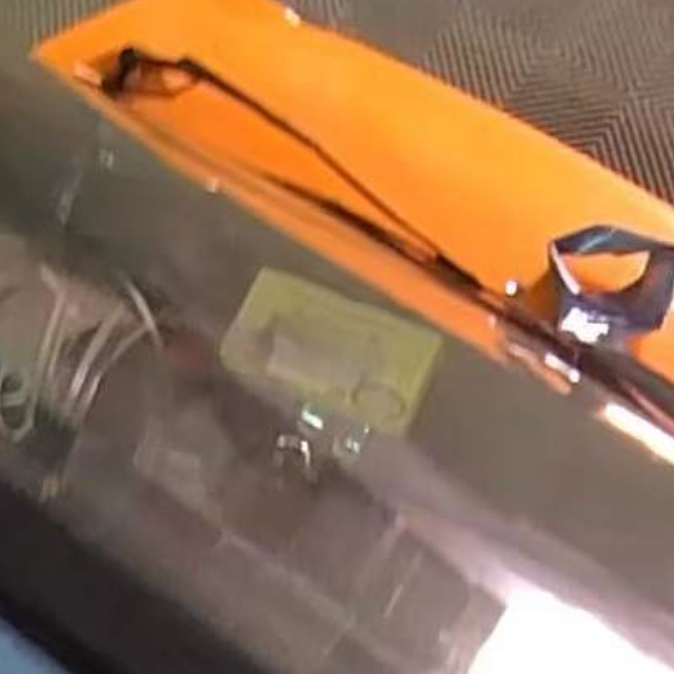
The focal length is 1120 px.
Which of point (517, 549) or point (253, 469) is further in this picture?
point (253, 469)

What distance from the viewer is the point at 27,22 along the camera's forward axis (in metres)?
2.417

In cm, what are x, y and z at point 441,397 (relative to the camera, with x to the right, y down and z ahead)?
(10.7, 6.2, 114.4)

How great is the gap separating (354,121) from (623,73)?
1.466 meters

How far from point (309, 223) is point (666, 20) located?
6.673 ft

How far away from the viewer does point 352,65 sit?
140.2 cm

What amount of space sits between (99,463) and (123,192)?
1.083 ft

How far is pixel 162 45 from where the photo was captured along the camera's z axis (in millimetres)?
1307

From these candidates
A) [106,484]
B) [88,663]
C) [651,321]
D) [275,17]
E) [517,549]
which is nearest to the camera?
[88,663]

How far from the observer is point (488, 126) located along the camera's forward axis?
139.2 centimetres

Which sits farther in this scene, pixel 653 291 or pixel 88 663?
pixel 653 291

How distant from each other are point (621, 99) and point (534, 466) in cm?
158.2

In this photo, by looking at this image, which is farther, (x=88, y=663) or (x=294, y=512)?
(x=294, y=512)

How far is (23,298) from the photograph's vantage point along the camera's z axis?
1197mm

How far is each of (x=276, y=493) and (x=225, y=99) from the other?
0.419 metres

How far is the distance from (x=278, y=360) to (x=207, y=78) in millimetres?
338

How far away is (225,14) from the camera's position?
1429 mm

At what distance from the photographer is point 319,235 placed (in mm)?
1025

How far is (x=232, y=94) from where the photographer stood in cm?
121.3

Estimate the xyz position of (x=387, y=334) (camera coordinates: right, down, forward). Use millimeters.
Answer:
(52, -2, 1154)

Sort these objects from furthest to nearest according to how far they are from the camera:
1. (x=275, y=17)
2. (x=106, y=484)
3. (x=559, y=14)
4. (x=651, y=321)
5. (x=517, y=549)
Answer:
(x=559, y=14) → (x=275, y=17) → (x=651, y=321) → (x=106, y=484) → (x=517, y=549)

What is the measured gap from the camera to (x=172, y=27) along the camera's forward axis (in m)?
1.334

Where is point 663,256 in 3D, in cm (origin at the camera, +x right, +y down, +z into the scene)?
(34.5, -8.4, 118.5)
